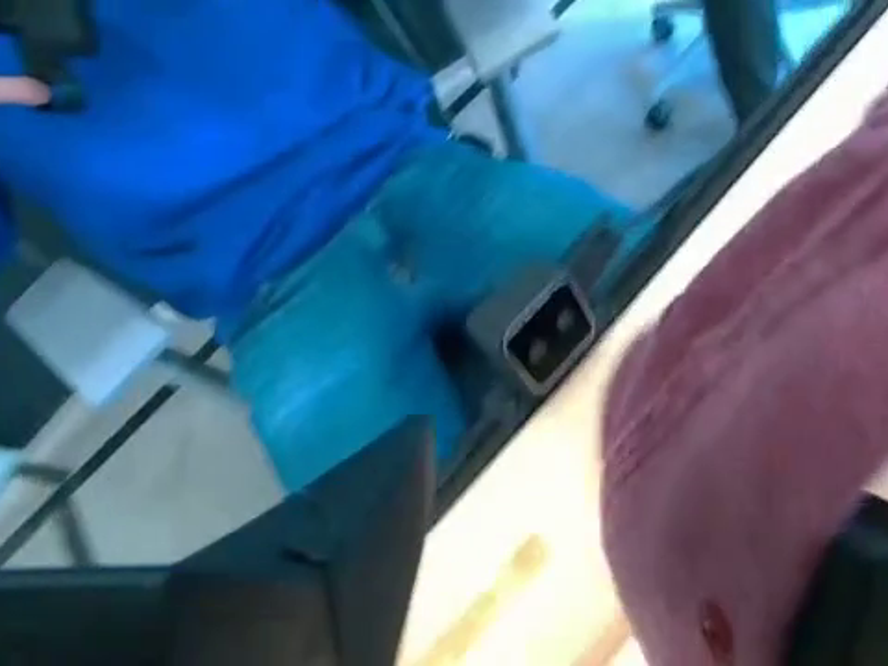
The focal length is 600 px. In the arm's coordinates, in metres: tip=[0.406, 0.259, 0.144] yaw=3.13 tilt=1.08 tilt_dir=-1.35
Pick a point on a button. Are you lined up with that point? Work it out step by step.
Button: at (715, 626)
Spot straight below the gripper: (688, 618)
Gap right in the image ≈ 0.020 m
Gap up in the image ≈ -0.034 m
Image right, in the arm's axes = (cos(yaw), sin(yaw)) = (cos(3.13), sin(3.13)) = (-1.000, 0.012)
Image up, in the arm's axes = (-sin(yaw), cos(yaw)) = (-0.012, -1.000)
Move = gap right * image right + gap up * image up = 0.020 * (-1.000, 0.012) + (-0.034) * (-0.012, -1.000) = (-0.020, 0.034) m
Target = tip + move = (0.406, 0.259) + (-0.020, 0.034) = (0.386, 0.293) m
Distance to move = sqrt((-0.020)^2 + 0.034^2) = 0.039 m
Lined up (within 0.02 m)? 0.039 >= 0.02, so no
